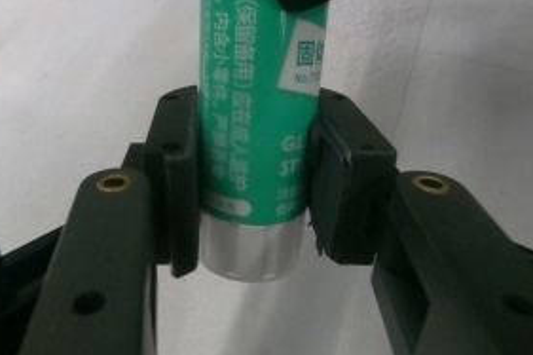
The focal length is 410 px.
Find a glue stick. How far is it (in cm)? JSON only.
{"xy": [257, 112], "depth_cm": 9.0}
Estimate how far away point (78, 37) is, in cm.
23.6
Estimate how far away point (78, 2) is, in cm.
25.5
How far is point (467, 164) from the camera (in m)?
0.169
